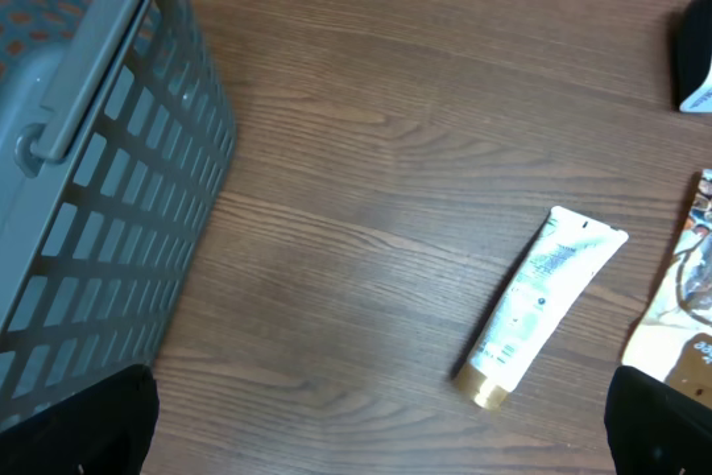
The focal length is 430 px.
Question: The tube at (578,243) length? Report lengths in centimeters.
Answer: 21.2 cm.

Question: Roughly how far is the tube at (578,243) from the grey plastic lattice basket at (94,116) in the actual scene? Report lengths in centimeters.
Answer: 39.3 cm.

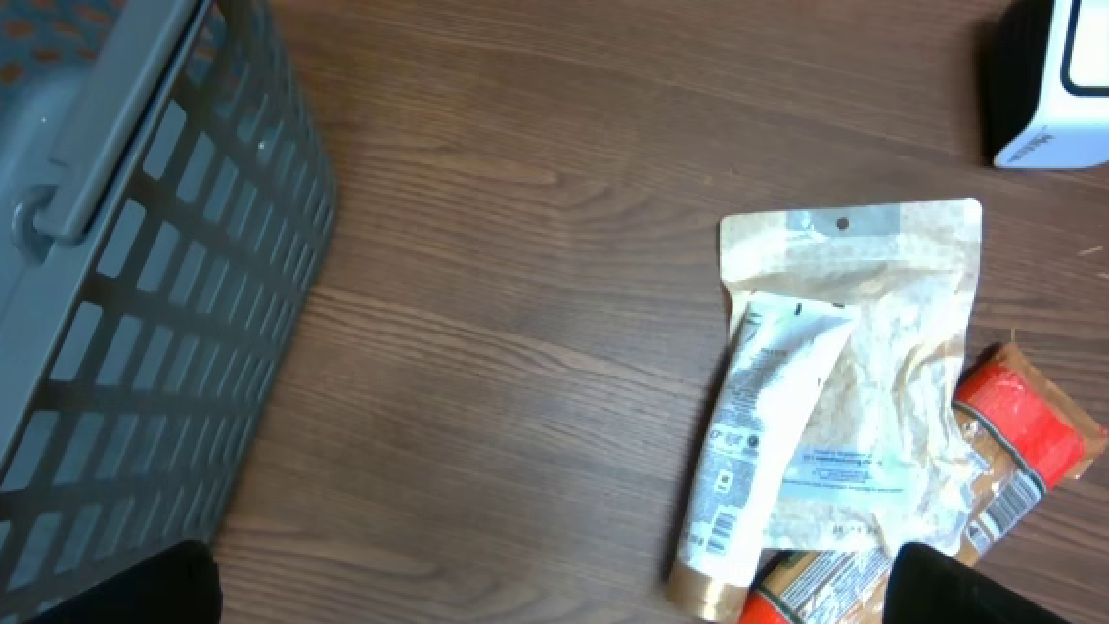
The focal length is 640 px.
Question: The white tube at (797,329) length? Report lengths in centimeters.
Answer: 21.2 cm.

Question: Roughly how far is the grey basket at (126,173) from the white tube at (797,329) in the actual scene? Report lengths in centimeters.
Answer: 36.5 cm.

